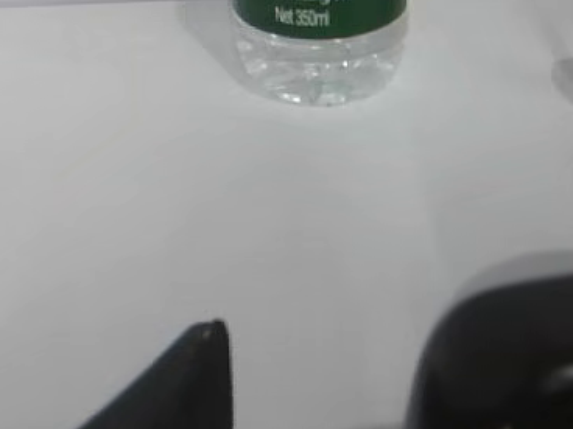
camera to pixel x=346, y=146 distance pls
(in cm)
23 cm
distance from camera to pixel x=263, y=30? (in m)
0.24 m
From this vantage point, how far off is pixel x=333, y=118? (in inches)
10 in
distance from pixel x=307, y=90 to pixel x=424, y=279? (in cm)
9 cm
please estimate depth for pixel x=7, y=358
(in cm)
18 cm
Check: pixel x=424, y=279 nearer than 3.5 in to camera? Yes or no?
No
